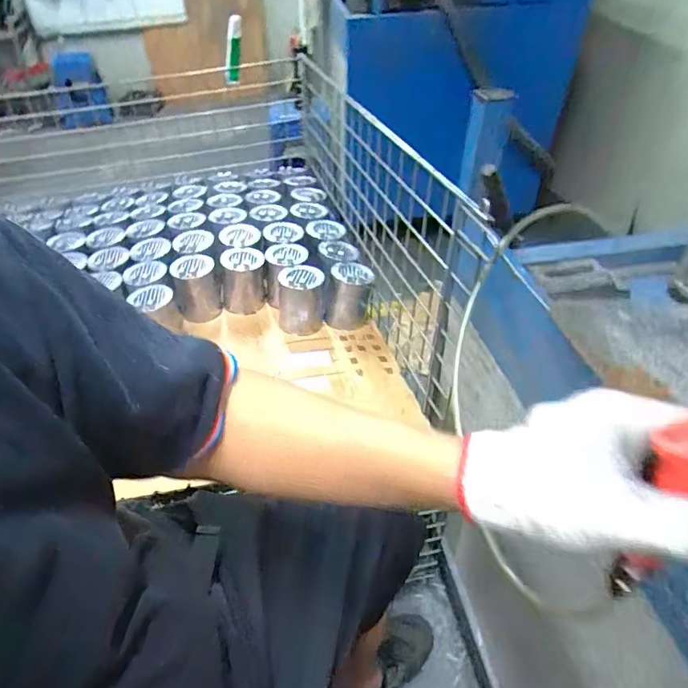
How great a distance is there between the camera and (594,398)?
0.989 feet

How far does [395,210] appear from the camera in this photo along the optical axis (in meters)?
0.828

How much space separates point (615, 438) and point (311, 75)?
3.924 feet

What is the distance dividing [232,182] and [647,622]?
1242 millimetres

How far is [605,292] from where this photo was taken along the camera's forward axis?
0.742 meters

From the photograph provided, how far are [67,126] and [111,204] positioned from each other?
0.238 metres

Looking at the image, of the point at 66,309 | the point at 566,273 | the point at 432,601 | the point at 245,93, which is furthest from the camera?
the point at 245,93

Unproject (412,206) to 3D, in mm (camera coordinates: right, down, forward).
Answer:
(101, -213, 771)

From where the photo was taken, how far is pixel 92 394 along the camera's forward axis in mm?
272

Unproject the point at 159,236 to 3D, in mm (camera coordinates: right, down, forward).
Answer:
(-421, -243, 1070)

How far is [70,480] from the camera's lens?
25.3 centimetres

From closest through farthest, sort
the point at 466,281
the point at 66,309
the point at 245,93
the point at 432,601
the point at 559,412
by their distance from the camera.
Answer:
the point at 66,309 < the point at 559,412 < the point at 466,281 < the point at 432,601 < the point at 245,93

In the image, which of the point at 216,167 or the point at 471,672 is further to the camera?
the point at 216,167

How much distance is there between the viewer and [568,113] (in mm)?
2268

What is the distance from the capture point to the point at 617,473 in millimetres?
276

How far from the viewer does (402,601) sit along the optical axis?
3.533 ft

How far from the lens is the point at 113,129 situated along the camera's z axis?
4.224ft

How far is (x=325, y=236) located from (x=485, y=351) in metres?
0.487

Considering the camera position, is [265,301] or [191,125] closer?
[265,301]

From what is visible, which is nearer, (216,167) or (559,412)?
(559,412)

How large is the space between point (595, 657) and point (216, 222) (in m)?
0.994

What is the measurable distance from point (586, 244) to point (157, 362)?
2.443ft

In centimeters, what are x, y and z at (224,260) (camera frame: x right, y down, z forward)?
(-25.0, -17.4, 98.5)
